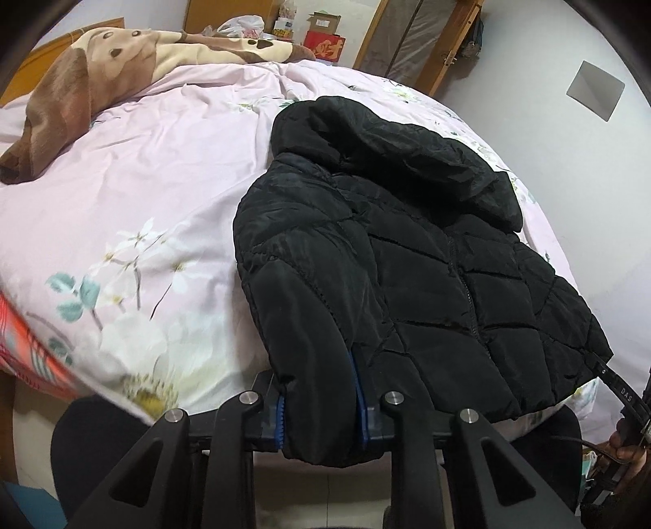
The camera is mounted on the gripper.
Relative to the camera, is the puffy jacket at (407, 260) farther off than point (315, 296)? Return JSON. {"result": true}
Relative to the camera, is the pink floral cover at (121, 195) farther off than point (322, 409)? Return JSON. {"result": true}
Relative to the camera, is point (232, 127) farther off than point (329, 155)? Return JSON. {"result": true}
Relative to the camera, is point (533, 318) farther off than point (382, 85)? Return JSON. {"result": false}
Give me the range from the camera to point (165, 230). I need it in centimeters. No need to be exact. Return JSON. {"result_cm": 21}
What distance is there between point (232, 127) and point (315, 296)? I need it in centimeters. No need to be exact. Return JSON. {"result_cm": 43}
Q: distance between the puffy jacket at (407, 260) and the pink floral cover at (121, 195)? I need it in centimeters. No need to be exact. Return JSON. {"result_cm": 36}
